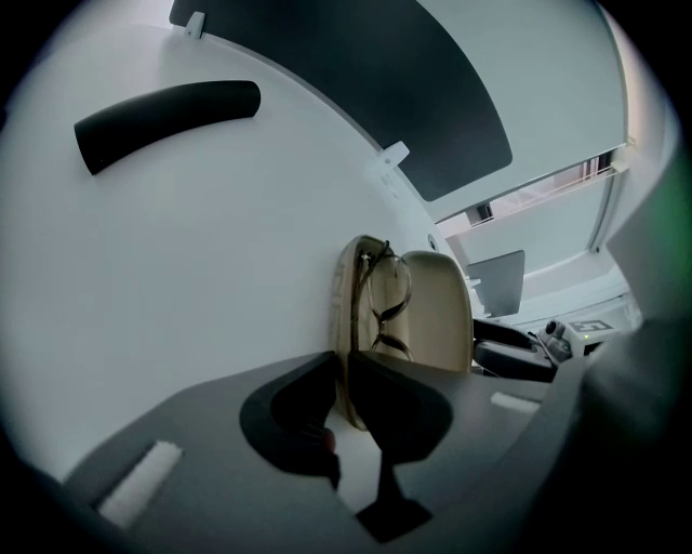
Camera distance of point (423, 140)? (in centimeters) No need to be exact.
25 centimetres

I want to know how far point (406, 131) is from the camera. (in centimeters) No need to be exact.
25 centimetres

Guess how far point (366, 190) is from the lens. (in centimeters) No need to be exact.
23 centimetres

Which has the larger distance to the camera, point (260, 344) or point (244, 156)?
point (244, 156)

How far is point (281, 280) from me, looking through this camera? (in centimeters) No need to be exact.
11 centimetres

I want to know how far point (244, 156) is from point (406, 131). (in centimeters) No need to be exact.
31 centimetres

